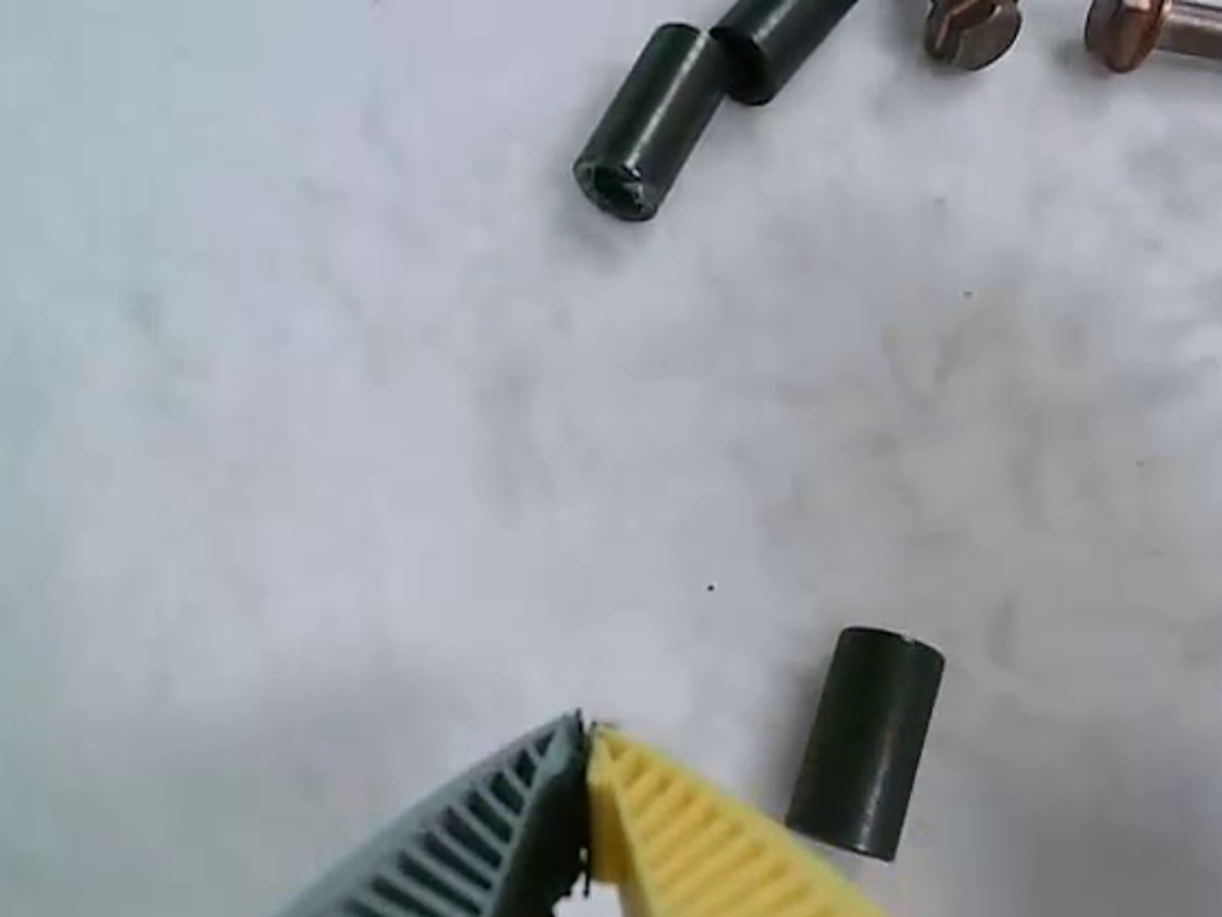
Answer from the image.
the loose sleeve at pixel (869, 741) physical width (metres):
0.017
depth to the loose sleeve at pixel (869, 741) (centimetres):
15.4
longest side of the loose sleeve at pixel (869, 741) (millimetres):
34
